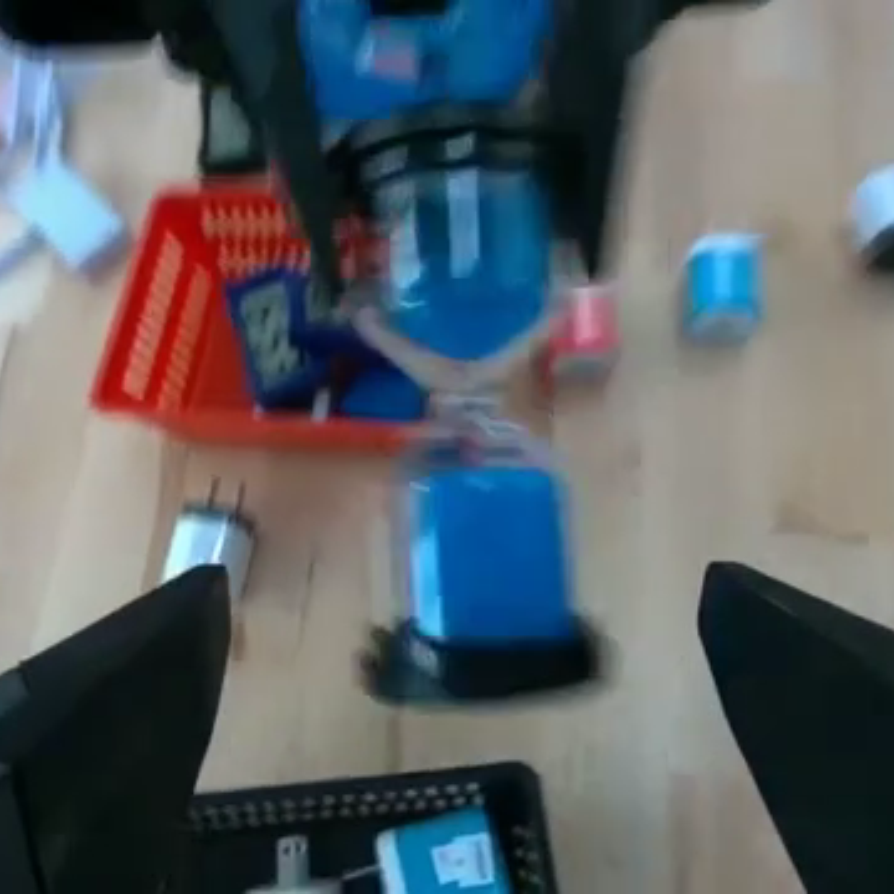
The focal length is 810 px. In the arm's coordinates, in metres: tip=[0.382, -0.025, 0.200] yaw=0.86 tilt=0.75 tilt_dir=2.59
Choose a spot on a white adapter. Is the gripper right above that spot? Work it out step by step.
White adapter: at (207, 540)
Going straight down, the gripper lands at: (478, 616)
Offset right in the picture ≈ -0.116 m
Offset up in the picture ≈ 0.067 m
Picture right, in the arm's axes = (cos(yaw), sin(yaw)) = (cos(0.86), sin(0.86)) = (0.652, 0.758)
Picture up, in the arm's axes = (-sin(yaw), cos(yaw)) = (-0.758, 0.652)
Move = offset right × picture right + offset up × picture up = -0.116 × (0.652, 0.758) + 0.067 × (-0.758, 0.652) = (-0.126, -0.044) m
New position = tip + move = (0.382, -0.025) + (-0.126, -0.044) = (0.256, -0.069) m
Distance to move = √((-0.126)² + (-0.044)²) = 0.133 m
Lined up (within 0.02 m)? 0.133 ≥ 0.02, so no
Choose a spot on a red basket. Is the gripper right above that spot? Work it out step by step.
Red basket: at (217, 324)
Going straight down, the gripper lands at: (478, 616)
Offset right in the picture ≈ -0.131 m
Offset up in the picture ≈ 0.184 m
Picture right, in the arm's axes = (cos(yaw), sin(yaw)) = (cos(0.86), sin(0.86)) = (0.652, 0.758)
Picture up, in the arm's axes = (-sin(yaw), cos(yaw)) = (-0.758, 0.652)
Move = offset right × picture right + offset up × picture up = -0.131 × (0.652, 0.758) + 0.184 × (-0.758, 0.652) = (-0.225, 0.021) m
New position = tip + move = (0.382, -0.025) + (-0.225, 0.021) = (0.157, -0.004) m
Distance to move = √((-0.225)² + 0.021²) = 0.226 m
Lined up (within 0.02 m)? 0.226 ≥ 0.02, so no
